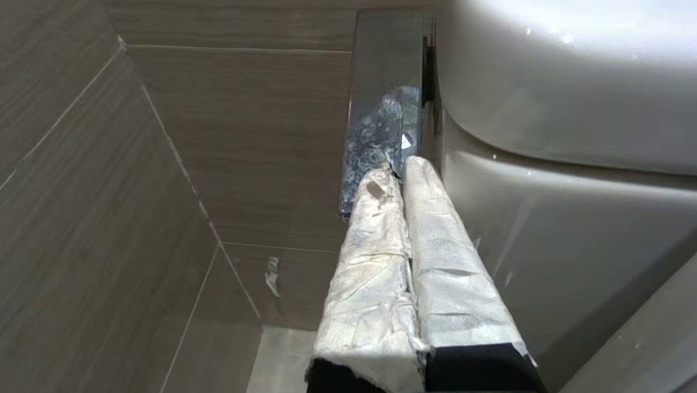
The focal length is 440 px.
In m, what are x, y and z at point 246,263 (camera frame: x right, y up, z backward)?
(-0.154, -0.101, -0.666)

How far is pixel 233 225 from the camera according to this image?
0.592 meters

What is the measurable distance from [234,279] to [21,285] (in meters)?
0.422

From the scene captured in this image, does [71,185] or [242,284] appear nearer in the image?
[71,185]

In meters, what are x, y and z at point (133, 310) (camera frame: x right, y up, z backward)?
(-0.234, -0.124, -0.483)

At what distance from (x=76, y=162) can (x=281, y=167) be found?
199 mm

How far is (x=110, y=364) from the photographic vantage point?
0.444 meters

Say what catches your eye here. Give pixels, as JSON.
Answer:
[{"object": "polished chrome lever", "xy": [387, 85]}]

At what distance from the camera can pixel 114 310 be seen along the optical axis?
449mm

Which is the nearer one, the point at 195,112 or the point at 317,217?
the point at 195,112

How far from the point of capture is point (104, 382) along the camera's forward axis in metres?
0.434

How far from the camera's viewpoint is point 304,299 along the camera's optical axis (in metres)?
0.714

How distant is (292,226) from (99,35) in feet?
0.961

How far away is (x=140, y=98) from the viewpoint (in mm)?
474

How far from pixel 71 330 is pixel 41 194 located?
0.410ft

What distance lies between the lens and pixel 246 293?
0.745 meters

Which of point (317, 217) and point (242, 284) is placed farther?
point (242, 284)

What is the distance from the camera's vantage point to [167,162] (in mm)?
536
